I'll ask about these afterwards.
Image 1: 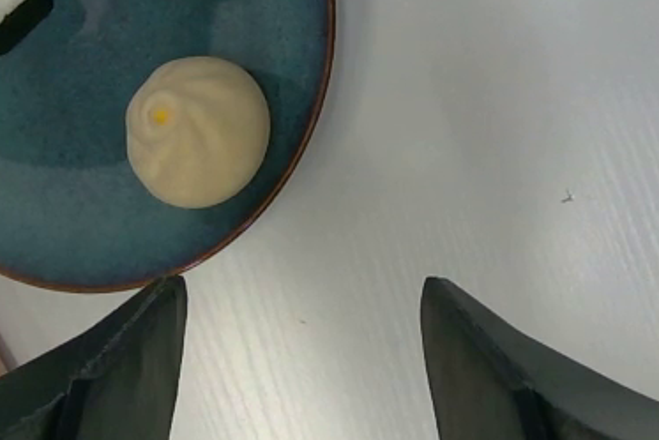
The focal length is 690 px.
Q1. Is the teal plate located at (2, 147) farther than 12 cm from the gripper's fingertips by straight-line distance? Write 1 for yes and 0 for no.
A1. 1

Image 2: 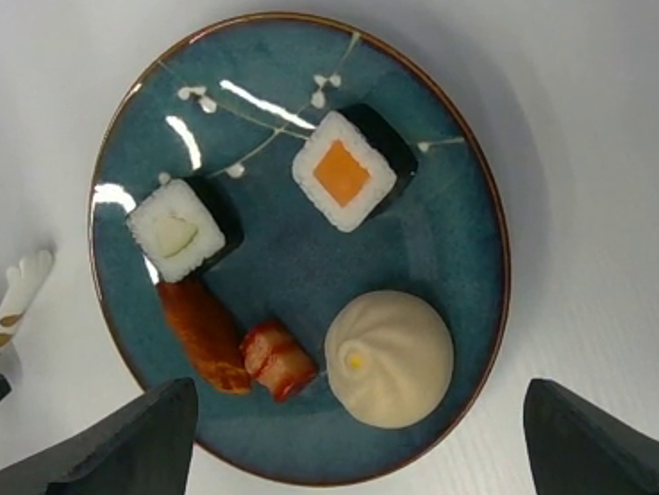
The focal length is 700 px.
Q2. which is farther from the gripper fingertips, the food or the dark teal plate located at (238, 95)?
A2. dark teal plate

